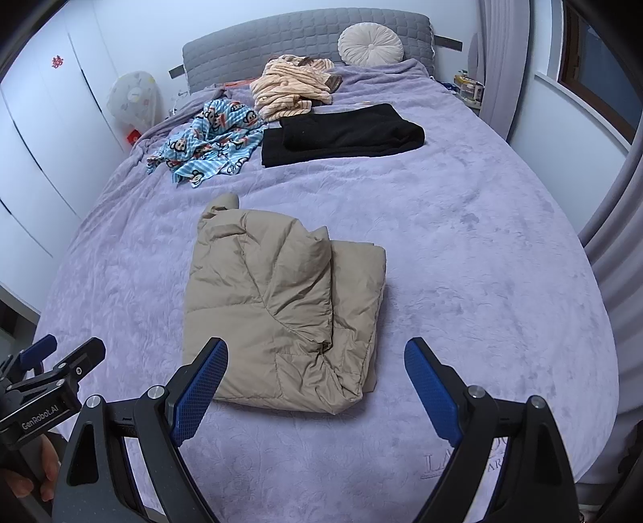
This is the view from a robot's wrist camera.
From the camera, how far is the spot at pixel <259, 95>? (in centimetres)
Approximately 78.8cm.

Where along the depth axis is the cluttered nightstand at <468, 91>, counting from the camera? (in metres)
Roughly 1.168m from the viewpoint.

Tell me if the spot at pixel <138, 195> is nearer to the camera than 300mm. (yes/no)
No

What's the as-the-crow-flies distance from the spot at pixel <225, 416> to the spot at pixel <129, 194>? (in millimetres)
Somewhere around 811mm.

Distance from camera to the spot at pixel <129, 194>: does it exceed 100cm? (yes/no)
No

